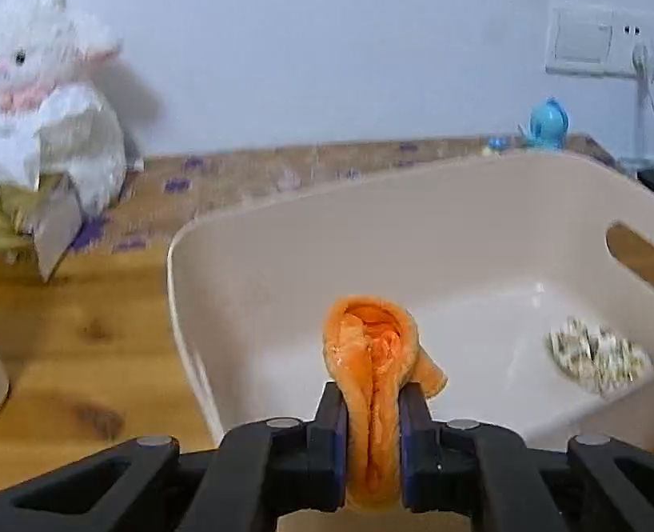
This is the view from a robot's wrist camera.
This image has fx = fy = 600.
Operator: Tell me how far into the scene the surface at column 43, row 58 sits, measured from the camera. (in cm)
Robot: The depth is 50.0 centimetres.
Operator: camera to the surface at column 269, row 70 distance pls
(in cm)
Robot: 64.4 centimetres.
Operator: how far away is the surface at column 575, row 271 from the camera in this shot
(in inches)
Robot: Somewhere near 16.5 inches.
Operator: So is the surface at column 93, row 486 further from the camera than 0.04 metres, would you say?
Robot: yes
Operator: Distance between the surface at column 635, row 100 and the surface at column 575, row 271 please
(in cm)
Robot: Approximately 43.6 centimetres.
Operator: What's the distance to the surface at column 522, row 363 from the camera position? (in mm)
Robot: Somewhere near 387 millimetres.
